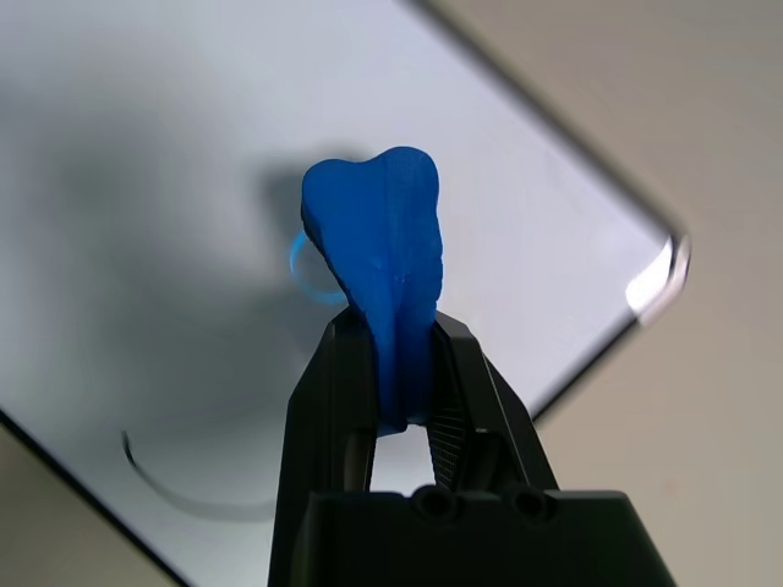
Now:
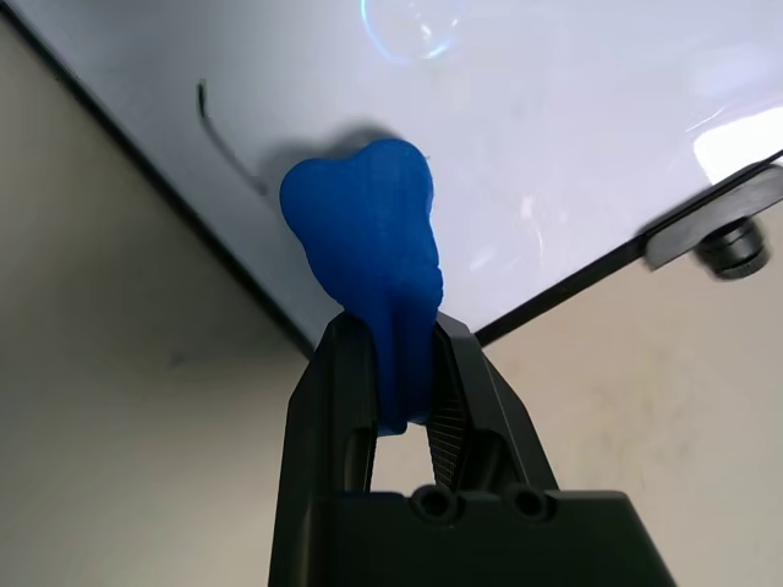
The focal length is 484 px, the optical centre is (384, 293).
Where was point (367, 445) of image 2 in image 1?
on the gripper
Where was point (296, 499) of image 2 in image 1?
on the gripper
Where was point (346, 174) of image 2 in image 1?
moved
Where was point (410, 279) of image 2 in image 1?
moved
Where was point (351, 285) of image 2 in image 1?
moved
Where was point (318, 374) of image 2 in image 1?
on the gripper
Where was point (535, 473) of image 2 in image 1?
on the gripper
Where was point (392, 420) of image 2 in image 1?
on the gripper
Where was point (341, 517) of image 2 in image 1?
on the gripper
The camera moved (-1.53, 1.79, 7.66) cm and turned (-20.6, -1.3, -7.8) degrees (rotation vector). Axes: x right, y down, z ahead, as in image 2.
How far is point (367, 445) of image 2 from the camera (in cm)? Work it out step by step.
Match in image 1: it moves with the camera, so can't triangulate
Depth ≈ 8.3 cm
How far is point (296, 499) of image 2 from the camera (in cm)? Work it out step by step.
Match in image 1: it moves with the camera, so can't triangulate
Depth ≈ 7.1 cm
